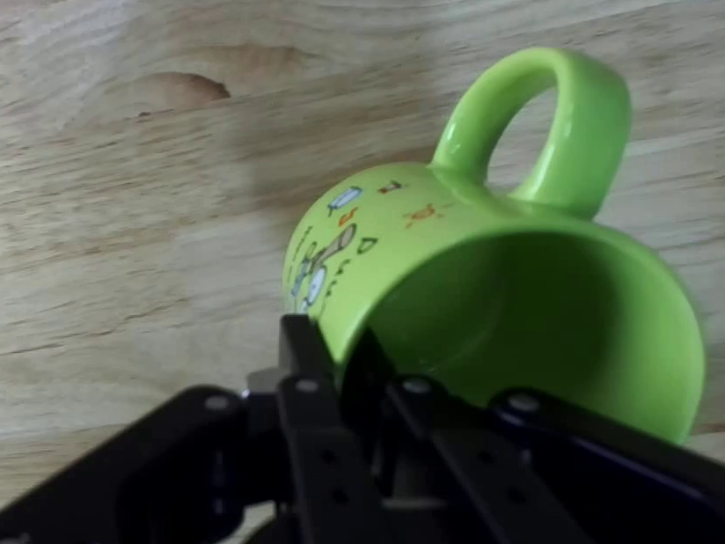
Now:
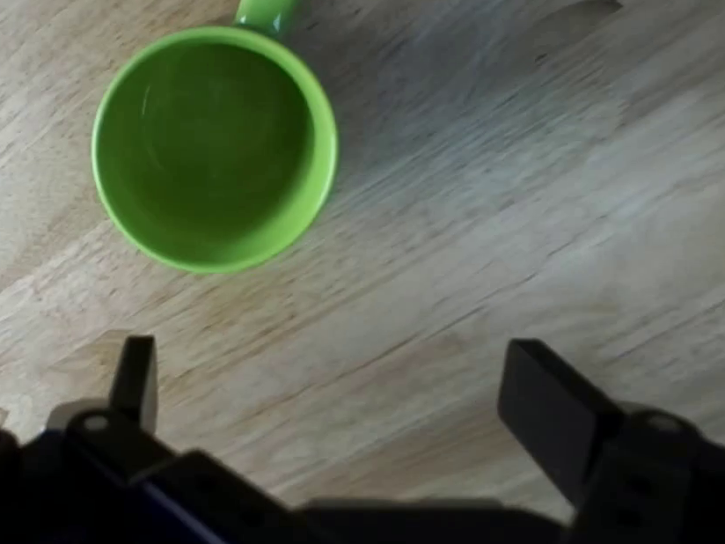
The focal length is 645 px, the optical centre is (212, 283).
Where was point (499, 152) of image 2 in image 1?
[91, 195]
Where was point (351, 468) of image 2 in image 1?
out of view
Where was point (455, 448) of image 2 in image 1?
[11, 473]
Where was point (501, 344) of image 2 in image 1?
[69, 388]
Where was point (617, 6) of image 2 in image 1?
[225, 94]
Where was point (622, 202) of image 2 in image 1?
[203, 292]
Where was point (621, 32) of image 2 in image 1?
[226, 121]
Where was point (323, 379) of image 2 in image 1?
out of view
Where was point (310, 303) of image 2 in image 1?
out of view
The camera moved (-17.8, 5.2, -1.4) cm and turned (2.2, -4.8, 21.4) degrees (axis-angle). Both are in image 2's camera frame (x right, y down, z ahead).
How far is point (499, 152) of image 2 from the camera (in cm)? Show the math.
Match in image 1: (91, 195)
Lens distortion: small
Without the rotation = (91, 195) rotated by (-2.2, 4.8, -21.4) degrees = (127, 260)
Shift in x = 127 - 499 = -372 px
Pixels from centre = 127 - 212 = -85 px
Depth = (focal length * move right - pixels from centre * move ahead) / shift = (645 * (-17.8) - (-85) * (-1.4)) / (-372) = (-11481 - 119) / (-372) = -11600 / (-372) = 31.2 cm
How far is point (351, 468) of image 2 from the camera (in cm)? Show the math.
Match in image 1: out of view, so can't triangulate
Depth by eye: about 39.2 cm
